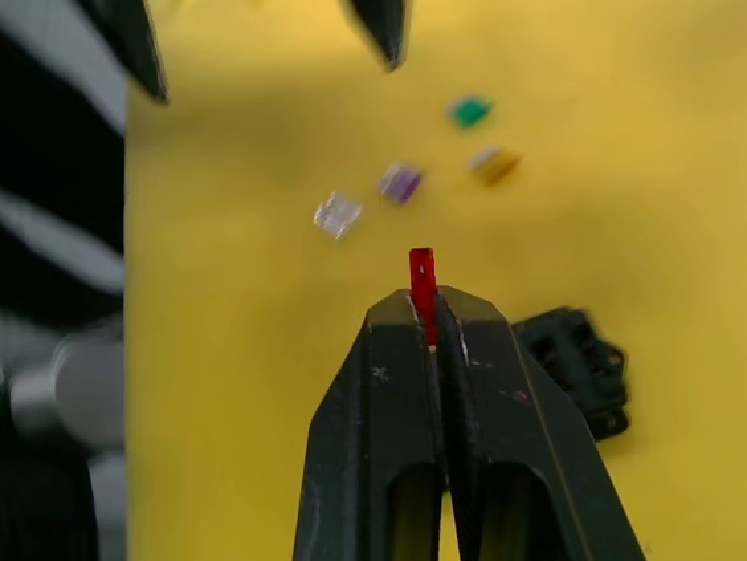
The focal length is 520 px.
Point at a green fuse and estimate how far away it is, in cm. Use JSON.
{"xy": [470, 109], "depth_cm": 29.6}
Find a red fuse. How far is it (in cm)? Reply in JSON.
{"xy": [423, 275], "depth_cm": 9.8}
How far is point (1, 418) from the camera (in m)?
0.36
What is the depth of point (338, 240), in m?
0.27
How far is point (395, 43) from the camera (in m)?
0.15
